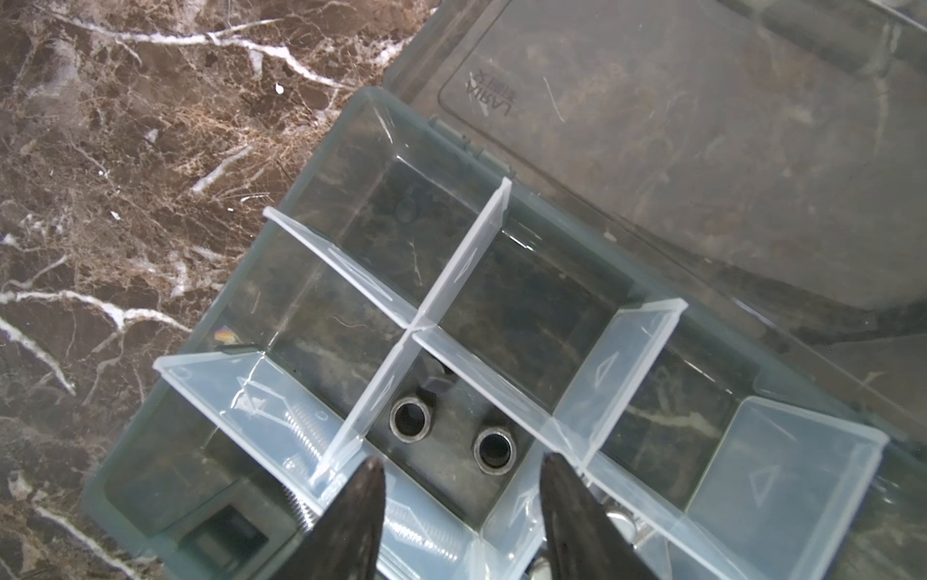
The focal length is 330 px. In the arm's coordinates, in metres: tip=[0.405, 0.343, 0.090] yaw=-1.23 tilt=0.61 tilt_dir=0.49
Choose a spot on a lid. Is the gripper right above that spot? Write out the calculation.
Lid: pixel (719, 127)
Spot straight below the gripper: (474, 412)
Error right in the image ~ 0.132 m
Error up in the image ~ 0.139 m
Image right, in the arm's axes = (cos(yaw), sin(yaw)) = (cos(-1.23), sin(-1.23)) = (0.334, -0.942)
Image up, in the arm's axes = (-sin(yaw), cos(yaw)) = (0.942, 0.334)
Move = error right * image right + error up * image up = 0.132 * (0.334, -0.942) + 0.139 * (0.942, 0.334) = (0.175, -0.078) m
Goal = tip + move = (0.405, 0.343) + (0.175, -0.078) = (0.580, 0.265) m
Distance to move = sqrt(0.175**2 + (-0.078)**2) = 0.192 m
Lined up (within 0.02 m)? 0.192 >= 0.02, so no
